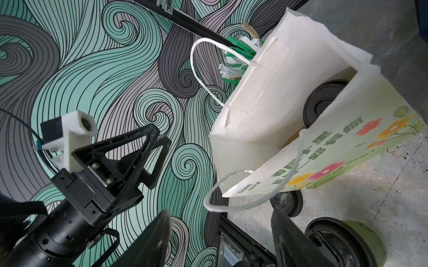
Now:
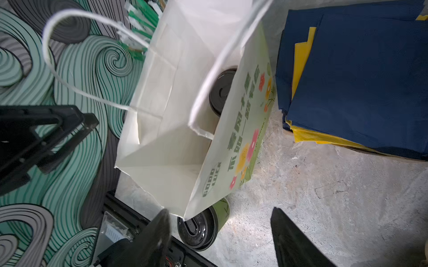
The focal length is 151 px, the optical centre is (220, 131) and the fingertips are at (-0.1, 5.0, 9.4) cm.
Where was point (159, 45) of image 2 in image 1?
[261, 59]
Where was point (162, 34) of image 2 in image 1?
[267, 48]
